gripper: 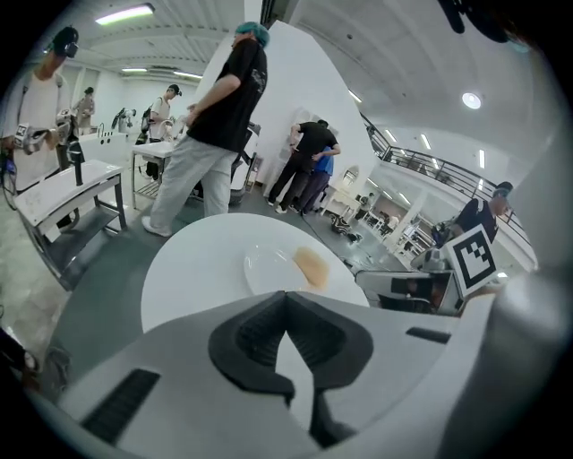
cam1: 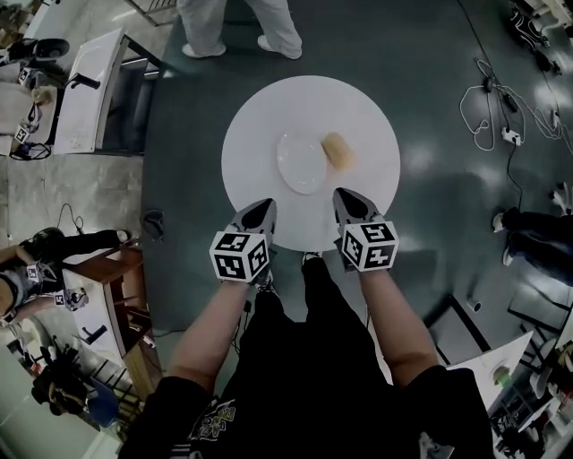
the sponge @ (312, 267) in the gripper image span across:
5.6cm
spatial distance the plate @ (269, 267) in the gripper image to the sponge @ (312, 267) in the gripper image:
9.8cm
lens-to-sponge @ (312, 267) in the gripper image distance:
29.8cm
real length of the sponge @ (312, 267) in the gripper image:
11.0cm
